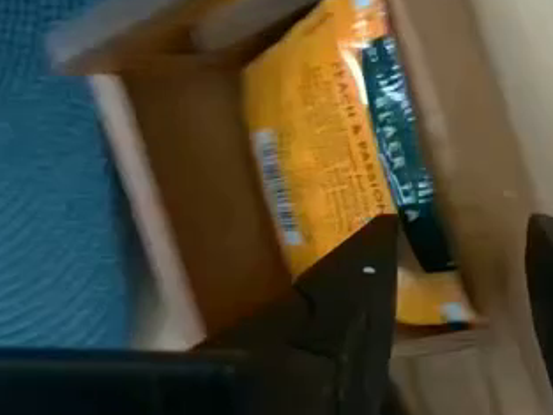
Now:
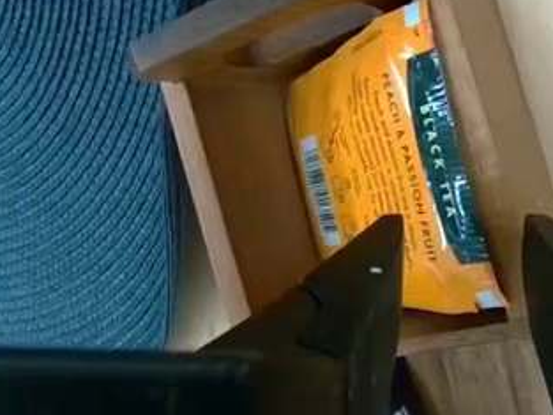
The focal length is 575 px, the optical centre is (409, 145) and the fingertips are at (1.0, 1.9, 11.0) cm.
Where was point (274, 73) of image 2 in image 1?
[220, 61]
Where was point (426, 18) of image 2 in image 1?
out of view
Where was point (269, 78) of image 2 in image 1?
[215, 66]
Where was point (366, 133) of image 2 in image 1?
[321, 127]
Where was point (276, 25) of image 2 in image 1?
[206, 7]
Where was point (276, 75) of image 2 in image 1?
[223, 62]
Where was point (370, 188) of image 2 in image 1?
[326, 187]
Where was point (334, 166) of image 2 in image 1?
[291, 162]
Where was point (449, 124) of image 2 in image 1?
[408, 119]
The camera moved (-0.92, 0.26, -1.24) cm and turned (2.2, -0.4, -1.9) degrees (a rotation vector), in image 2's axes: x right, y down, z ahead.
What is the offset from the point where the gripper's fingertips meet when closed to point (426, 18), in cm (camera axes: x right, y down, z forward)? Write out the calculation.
In image 1: out of view, so can't triangulate
Depth by eye ≈ 11.7 cm
Right of the camera = (x − centre x) × depth / focal length = (426 − 409) × 11.7 / 575 = 0.3 cm
Down from the camera = (y − centre y) × depth / focal length = (18 − 145) × 11.7 / 575 = -2.6 cm
Offset = (right, down, depth) − fingertips = (0.3, -2.6, 11.7) − (1.0, 1.9, 11.0) = (-0.7, -4.5, 0.7) cm
Would the fingertips close on that exact spot? no
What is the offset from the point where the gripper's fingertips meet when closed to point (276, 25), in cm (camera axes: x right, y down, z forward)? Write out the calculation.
In image 1: (206, 7)
Lens distortion: small
Corrected for the turn = (206, 7) rotated by (-2.2, 0.4, 1.9) degrees = (216, 24)
Disparity in x = 216 − 276 = -60 px
Pixels from centre = 216 − 409 = -193 px
Depth = (focal length × move right − pixels from centre × move ahead) / disparity = (575 × (-0.92) − (-193) × (-1.24)) / (-60) = (-529 − 239.32) / (-60) = -768.32 / (-60) = 12.8 cm
Right of the camera = (x − centre x) × depth / focal length = (276 − 409) × 12.8 / 575 = -3.0 cm
Down from the camera = (y − centre y) × depth / focal length = (25 − 145) × 12.8 / 575 = -2.7 cm
Offset = (right, down, depth) − fingertips = (-3.0, -2.7, 12.8) − (1.0, 1.9, 11.0) = (-4.0, -4.6, 1.8) cm
Would the fingertips close on that exact spot? no
